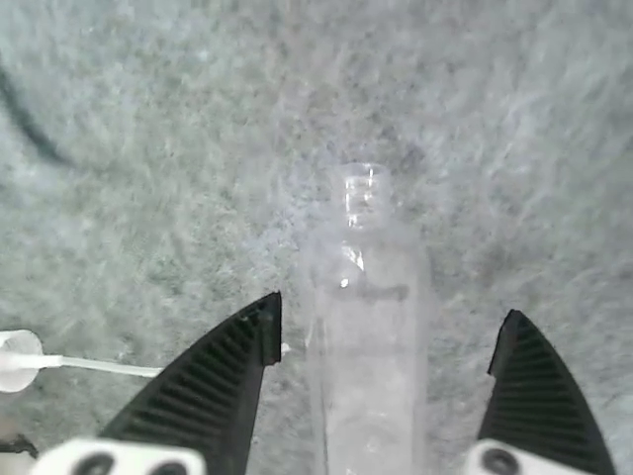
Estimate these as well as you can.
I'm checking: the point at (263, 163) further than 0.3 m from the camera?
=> No
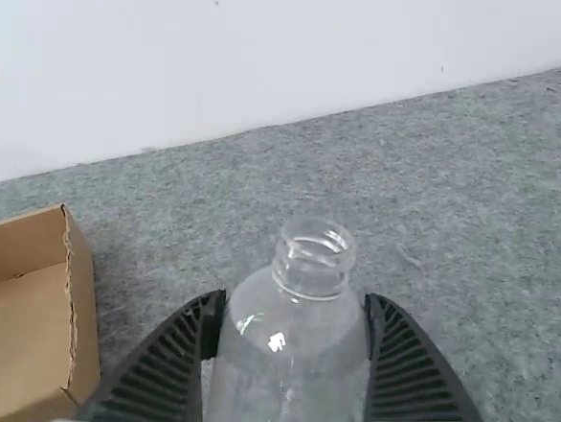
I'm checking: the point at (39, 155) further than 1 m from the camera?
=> No
